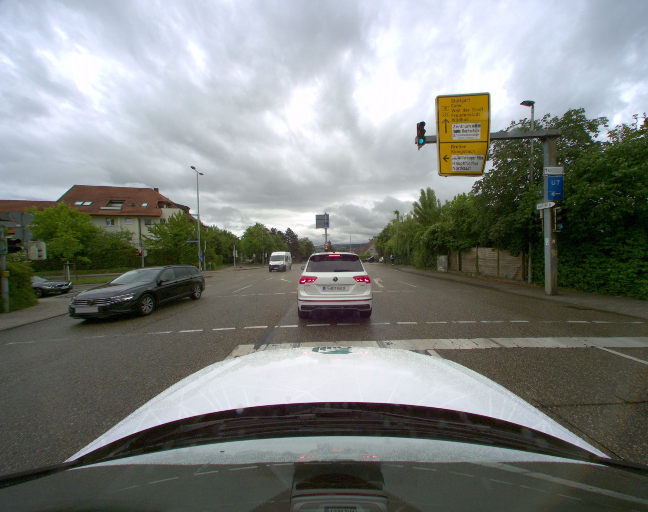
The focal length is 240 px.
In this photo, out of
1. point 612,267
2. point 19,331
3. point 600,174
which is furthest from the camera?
point 612,267

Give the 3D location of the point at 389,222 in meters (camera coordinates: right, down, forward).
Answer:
(10.12, -5.36, 40.47)

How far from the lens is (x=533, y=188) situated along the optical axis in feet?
34.8

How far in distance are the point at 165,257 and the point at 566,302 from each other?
39.9 meters

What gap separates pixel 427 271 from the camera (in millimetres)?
21379

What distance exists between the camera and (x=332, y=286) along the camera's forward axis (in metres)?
5.42

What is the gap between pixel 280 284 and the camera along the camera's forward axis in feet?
47.1

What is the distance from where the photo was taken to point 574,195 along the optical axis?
8296 millimetres

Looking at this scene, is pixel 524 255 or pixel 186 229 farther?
pixel 186 229

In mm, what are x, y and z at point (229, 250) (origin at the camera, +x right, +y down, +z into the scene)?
(-24876, -1108, 60914)

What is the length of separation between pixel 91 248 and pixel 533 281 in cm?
4800

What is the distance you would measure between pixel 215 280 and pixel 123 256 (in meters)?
23.2

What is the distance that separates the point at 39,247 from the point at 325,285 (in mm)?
16057

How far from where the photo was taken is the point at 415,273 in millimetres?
21614

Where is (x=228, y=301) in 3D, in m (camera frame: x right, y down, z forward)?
(-3.75, 1.74, 9.07)

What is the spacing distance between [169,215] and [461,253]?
43589 millimetres

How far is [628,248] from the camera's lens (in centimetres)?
803

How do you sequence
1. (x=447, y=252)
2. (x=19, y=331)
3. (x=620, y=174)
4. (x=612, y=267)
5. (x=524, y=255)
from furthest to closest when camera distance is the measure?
(x=447, y=252) > (x=524, y=255) > (x=612, y=267) > (x=620, y=174) > (x=19, y=331)

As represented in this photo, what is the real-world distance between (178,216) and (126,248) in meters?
8.28

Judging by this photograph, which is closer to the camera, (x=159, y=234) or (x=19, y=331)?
(x=19, y=331)

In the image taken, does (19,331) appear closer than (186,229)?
Yes

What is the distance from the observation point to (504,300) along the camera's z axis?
8.40 meters

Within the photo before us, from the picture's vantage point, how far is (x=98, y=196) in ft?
133
